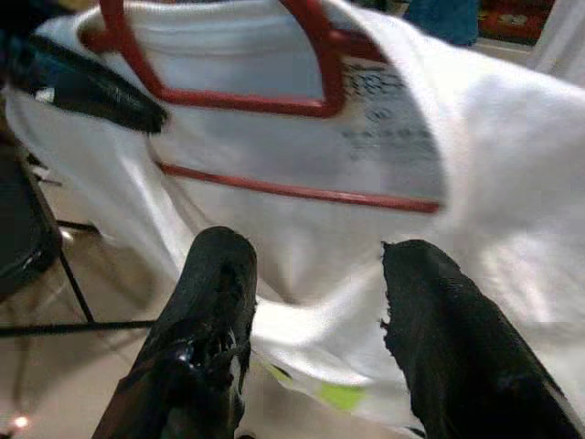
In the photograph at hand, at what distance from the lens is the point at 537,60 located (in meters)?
0.70

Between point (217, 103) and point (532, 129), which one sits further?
point (217, 103)

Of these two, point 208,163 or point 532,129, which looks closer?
point 532,129

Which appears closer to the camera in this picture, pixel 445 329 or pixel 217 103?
pixel 445 329

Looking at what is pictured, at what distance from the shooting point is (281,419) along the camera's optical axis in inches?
32.68

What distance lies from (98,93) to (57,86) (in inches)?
0.69

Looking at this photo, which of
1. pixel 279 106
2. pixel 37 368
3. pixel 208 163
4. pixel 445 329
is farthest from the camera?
pixel 37 368

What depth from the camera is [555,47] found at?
0.66m

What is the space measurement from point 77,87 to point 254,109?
82 millimetres

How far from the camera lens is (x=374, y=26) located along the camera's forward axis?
11.9cm

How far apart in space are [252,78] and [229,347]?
12.4cm

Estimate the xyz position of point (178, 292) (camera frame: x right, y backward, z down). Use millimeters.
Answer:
(-22, -72, 15)

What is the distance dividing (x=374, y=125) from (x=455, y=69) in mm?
38

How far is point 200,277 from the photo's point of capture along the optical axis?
0.07m

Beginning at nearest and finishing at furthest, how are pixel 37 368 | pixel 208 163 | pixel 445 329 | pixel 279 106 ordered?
pixel 445 329 < pixel 279 106 < pixel 208 163 < pixel 37 368

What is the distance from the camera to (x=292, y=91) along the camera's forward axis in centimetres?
15.5

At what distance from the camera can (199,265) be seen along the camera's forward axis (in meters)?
0.08

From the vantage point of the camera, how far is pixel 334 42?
0.435 ft

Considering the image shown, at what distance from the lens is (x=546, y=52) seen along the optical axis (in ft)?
2.24

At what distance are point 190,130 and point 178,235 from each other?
0.08m

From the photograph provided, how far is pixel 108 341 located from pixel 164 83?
101.5cm

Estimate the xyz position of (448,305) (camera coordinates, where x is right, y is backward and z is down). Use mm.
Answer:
(30, -70, 17)

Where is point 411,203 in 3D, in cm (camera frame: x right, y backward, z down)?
(5.7, -17.3, -0.6)
